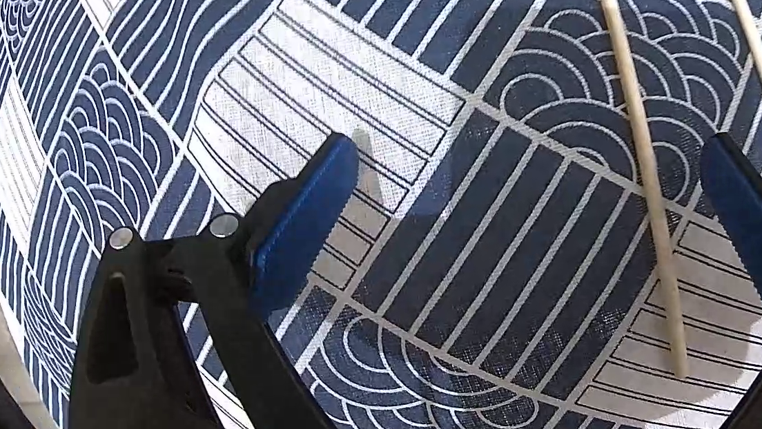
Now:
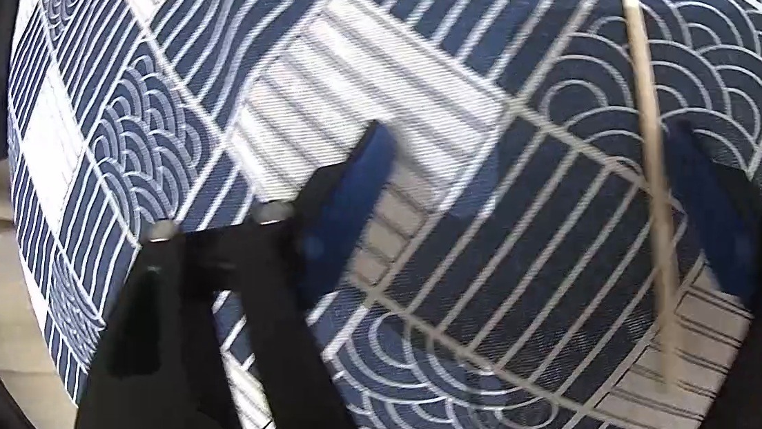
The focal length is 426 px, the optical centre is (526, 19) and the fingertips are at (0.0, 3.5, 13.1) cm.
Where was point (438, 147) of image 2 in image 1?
[398, 146]
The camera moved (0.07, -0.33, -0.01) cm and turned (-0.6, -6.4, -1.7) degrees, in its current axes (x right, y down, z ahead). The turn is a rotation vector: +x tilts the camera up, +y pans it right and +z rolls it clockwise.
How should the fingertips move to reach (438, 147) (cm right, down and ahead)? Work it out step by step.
Match in image 1: (398, 146)
Lens distortion: too large to triangulate
Estimated depth: about 12.0 cm
Right of the camera: about -2.6 cm
Down from the camera: about 3.8 cm
Offset = (right, down, depth) - fingertips = (-2.6, 3.8, 12.0) - (0.0, 3.5, 13.1) = (-2.6, 0.3, -1.1) cm
Between the fingers? maybe
